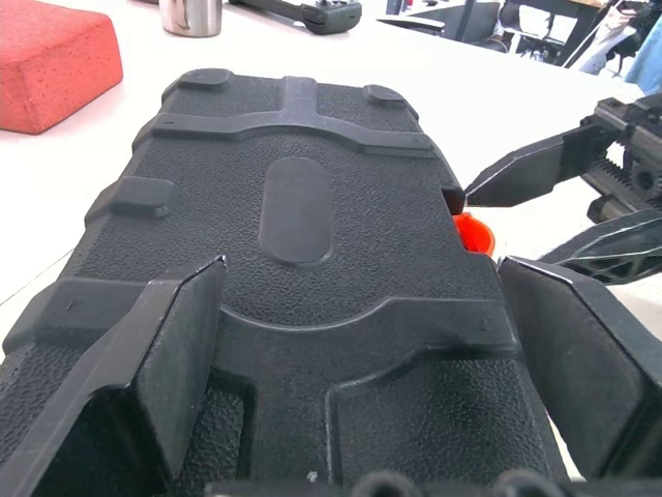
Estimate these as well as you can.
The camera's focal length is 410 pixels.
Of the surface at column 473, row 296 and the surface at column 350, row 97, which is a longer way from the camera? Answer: surface at column 350, row 97
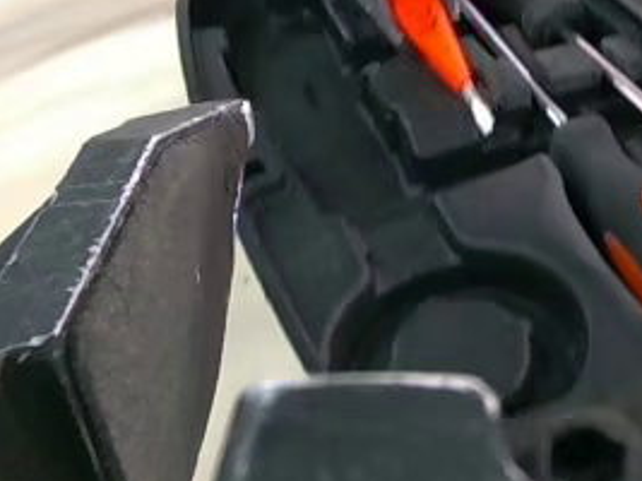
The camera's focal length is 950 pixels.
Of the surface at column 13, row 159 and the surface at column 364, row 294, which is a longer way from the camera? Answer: surface at column 13, row 159
